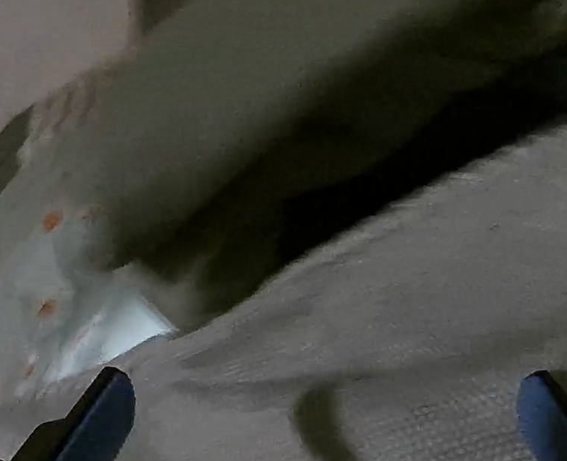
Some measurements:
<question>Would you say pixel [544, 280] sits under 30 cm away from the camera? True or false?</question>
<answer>true</answer>
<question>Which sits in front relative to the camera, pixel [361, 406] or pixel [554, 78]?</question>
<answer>pixel [361, 406]</answer>
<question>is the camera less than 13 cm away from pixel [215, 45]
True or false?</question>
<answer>false</answer>
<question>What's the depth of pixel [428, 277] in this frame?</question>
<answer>19.1 cm</answer>
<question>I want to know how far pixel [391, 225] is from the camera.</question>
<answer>21.4 cm</answer>
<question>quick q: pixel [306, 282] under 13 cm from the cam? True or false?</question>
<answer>false</answer>
